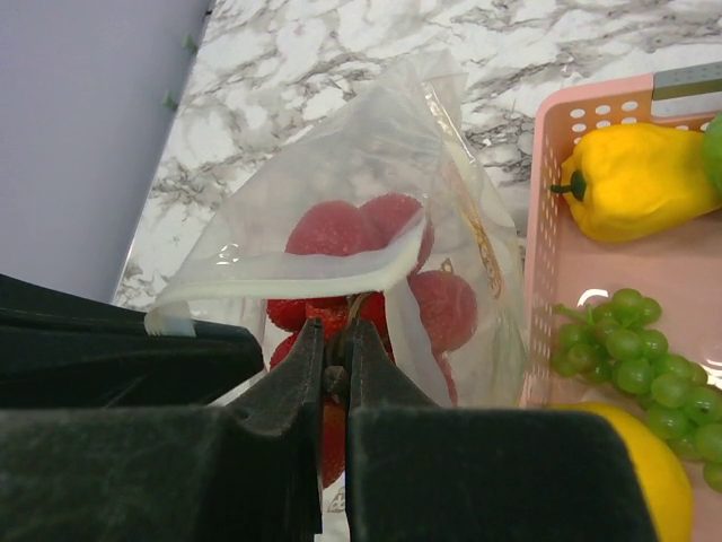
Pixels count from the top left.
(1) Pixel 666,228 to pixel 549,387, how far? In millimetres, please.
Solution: about 129 mm
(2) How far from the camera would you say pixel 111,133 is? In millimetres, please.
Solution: about 615 mm
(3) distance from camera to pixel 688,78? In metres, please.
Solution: about 0.247 m
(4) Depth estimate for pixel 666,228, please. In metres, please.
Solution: about 0.280 m
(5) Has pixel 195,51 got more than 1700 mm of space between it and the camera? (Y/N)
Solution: N
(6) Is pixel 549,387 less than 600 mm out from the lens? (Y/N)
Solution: Y
